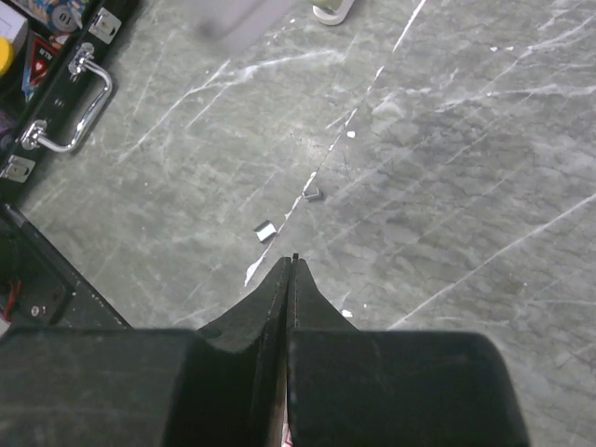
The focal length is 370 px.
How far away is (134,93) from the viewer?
1.266 feet

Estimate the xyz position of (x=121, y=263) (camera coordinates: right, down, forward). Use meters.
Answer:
(-0.181, 0.041, 0.358)

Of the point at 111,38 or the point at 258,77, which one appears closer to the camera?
the point at 258,77

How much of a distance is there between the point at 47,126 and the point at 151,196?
0.15 metres

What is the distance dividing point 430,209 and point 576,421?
6.20 inches

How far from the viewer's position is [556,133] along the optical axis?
0.25 meters

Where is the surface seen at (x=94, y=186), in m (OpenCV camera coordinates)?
(-0.224, -0.038, 0.386)

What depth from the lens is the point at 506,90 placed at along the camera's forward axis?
263 millimetres

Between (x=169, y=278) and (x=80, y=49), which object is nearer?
(x=169, y=278)

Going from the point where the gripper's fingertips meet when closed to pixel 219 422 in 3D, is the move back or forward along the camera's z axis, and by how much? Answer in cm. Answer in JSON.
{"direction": "back", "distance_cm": 10.5}

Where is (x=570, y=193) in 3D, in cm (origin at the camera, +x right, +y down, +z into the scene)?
(17.6, -1.9, 24.0)

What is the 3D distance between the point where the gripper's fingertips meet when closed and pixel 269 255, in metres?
0.16

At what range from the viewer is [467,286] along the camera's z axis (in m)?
0.25

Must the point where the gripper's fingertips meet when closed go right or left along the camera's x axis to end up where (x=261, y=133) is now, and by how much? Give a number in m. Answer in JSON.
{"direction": "left", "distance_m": 0.034}

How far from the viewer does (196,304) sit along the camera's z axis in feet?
1.06

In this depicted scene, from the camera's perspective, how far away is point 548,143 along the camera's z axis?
249 millimetres

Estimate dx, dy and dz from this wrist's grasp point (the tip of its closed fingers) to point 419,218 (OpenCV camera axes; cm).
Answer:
(9.0, -2.1, 12.1)

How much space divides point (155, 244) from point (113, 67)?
21.3 cm

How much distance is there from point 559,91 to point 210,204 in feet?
0.93

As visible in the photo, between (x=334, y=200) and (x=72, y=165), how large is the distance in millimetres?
306

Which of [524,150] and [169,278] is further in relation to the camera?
[169,278]

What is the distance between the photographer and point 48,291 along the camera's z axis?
0.37 metres

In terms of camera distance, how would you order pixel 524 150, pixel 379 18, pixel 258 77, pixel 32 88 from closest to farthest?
1. pixel 524 150
2. pixel 379 18
3. pixel 258 77
4. pixel 32 88

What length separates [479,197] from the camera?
10.18 inches

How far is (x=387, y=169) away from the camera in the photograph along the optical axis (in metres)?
0.28

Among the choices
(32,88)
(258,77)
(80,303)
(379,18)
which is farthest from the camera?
(32,88)

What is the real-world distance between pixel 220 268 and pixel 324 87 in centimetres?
18.1
